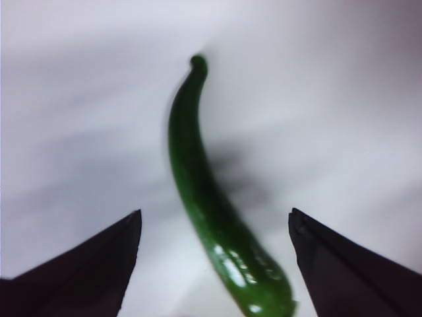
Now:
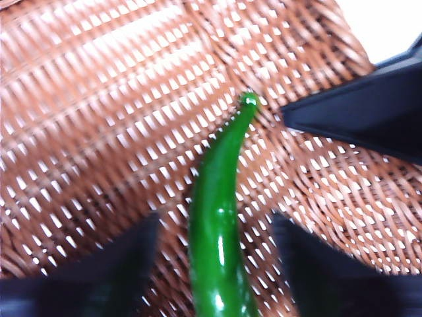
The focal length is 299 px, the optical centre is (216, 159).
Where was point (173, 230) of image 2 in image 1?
moved
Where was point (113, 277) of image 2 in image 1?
on the gripper
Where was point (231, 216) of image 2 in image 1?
moved
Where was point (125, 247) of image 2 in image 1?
on the gripper
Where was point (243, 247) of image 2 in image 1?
moved
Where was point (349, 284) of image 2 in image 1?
on the gripper
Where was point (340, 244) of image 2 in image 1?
out of view
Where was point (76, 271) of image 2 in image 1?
on the gripper
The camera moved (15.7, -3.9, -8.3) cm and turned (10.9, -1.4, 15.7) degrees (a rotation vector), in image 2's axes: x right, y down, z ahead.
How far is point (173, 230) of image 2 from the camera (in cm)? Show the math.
In image 1: it moved, so can't triangulate
Estimated depth ≈ 10.7 cm
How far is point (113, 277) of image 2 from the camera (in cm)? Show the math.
In image 1: it moves with the camera, so can't triangulate
Estimated depth ≈ 6.0 cm
